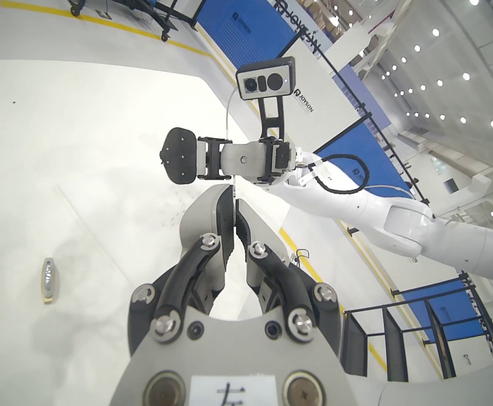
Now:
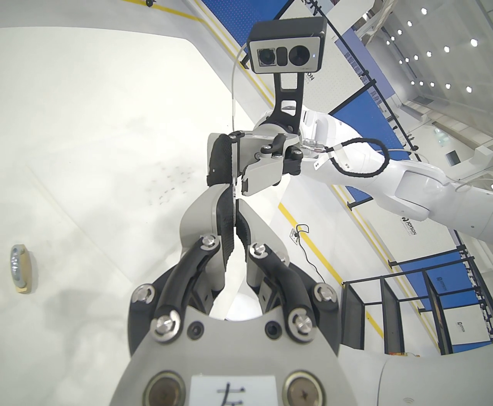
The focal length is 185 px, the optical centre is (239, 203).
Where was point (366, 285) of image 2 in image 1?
[368, 314]
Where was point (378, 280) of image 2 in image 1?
[380, 310]
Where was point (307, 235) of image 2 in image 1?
[307, 260]
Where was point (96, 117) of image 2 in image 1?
[120, 145]
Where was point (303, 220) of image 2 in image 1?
[303, 245]
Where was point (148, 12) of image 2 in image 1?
[163, 47]
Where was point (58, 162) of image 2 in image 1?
[85, 185]
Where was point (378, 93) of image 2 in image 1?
[374, 124]
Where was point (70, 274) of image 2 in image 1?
[88, 287]
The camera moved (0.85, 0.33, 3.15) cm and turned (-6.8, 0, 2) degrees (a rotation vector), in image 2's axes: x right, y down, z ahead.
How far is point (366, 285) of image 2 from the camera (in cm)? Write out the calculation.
Match in image 1: (368, 314)
Lens distortion: too large to triangulate
Estimated depth ≈ 251.4 cm
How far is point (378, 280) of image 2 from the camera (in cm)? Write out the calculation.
Match in image 1: (380, 310)
Lens distortion: too large to triangulate
Estimated depth ≈ 288.8 cm
